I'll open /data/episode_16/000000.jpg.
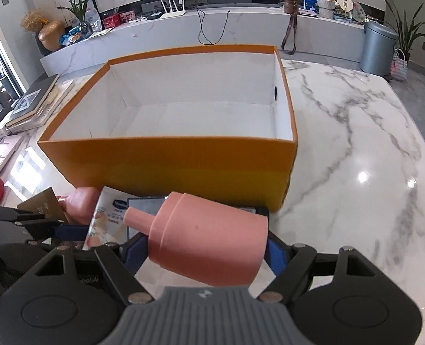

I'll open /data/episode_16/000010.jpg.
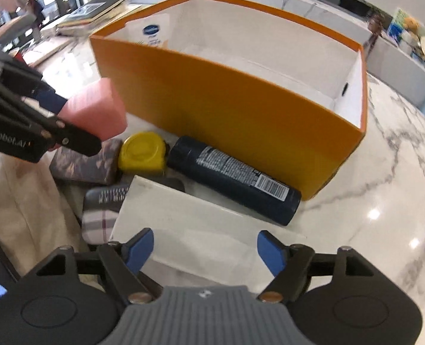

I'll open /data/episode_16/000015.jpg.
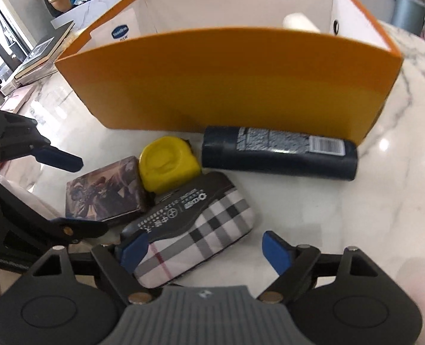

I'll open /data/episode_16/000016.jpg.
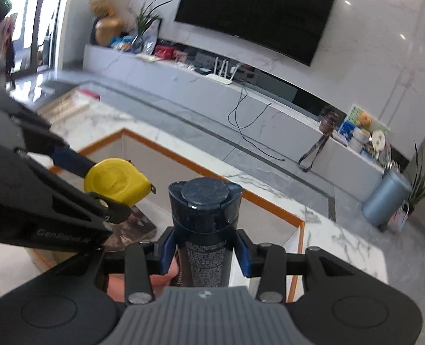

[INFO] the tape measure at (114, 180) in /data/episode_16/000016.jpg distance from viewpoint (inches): 6.8
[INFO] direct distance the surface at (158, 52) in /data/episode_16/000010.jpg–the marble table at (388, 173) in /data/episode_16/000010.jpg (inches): 13.1
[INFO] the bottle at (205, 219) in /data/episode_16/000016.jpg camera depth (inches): 4.1
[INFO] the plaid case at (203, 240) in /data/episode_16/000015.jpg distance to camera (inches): 5.7
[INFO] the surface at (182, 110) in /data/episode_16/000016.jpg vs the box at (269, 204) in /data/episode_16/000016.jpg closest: box at (269, 204) in /data/episode_16/000016.jpg
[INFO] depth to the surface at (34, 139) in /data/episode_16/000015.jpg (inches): 5.3
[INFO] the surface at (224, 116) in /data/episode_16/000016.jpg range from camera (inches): 65.4
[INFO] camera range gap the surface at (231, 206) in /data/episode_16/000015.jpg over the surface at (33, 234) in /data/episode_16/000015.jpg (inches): 2.4
